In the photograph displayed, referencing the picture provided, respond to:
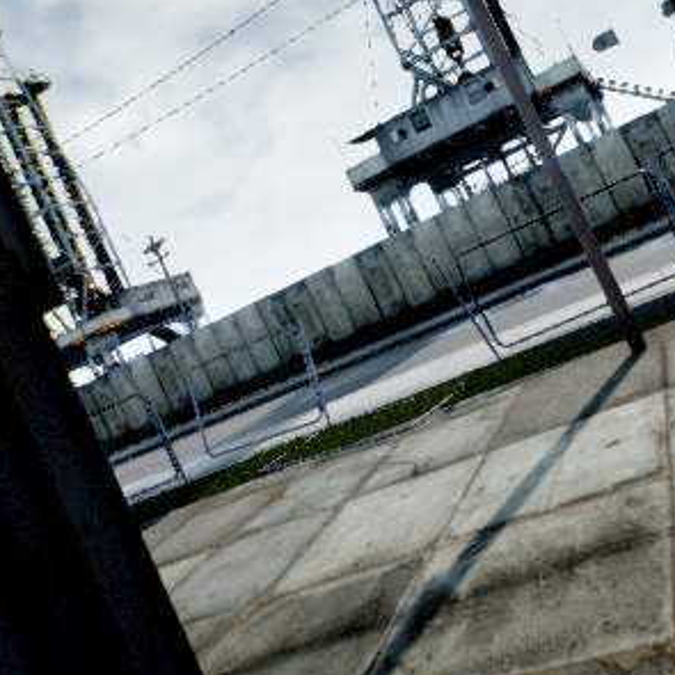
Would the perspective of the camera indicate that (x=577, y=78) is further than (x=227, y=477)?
Yes

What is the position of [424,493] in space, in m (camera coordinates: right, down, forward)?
(0.95, 1.60, 8.00)

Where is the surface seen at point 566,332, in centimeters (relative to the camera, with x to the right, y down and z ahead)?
(401, -10, 1254)

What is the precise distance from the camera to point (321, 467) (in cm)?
1163

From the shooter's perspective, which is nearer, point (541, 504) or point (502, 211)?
point (541, 504)

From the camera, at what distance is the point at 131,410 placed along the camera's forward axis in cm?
3477

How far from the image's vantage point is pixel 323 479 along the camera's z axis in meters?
10.8

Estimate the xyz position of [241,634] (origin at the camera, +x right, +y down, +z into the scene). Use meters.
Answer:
(-0.77, 2.48, 6.81)

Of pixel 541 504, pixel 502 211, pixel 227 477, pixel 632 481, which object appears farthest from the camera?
pixel 502 211

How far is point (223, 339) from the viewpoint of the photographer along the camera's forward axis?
31.9 meters

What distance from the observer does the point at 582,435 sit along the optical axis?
7.25 m

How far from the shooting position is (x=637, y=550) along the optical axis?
15.6 feet

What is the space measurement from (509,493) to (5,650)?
4895mm

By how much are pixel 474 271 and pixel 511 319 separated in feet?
26.8

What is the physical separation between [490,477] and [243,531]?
4.01 metres

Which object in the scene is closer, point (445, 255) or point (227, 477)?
point (227, 477)

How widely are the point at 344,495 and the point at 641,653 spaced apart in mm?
5835

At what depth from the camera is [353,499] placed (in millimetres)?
9081

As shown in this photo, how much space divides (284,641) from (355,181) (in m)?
27.0

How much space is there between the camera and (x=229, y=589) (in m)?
8.17

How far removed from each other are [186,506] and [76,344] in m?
35.3

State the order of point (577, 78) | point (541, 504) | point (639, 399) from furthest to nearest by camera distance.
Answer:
point (577, 78) > point (639, 399) > point (541, 504)

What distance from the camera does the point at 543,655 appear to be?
4249 millimetres
